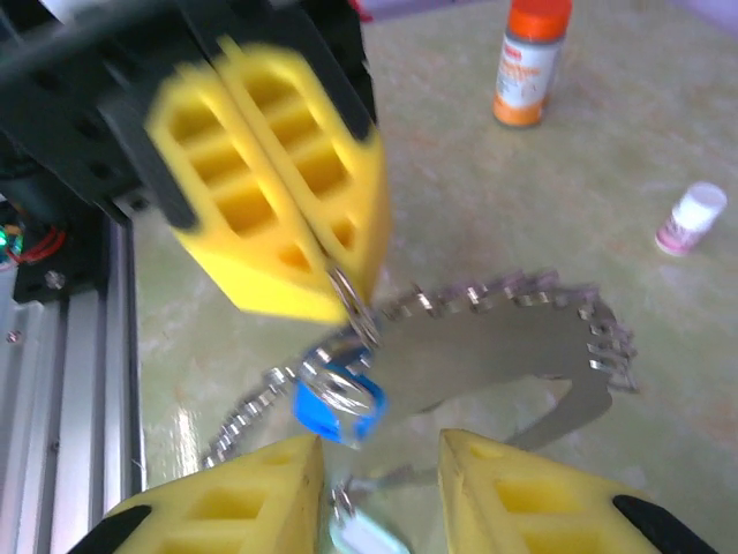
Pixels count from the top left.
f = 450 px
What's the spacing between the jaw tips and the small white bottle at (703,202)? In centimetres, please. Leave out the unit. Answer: 33.6
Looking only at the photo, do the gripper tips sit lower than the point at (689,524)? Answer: no
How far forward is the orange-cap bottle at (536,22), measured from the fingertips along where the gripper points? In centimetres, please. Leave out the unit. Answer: 35.6
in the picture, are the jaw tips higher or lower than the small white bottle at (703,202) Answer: lower
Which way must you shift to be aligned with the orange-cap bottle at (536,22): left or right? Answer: right
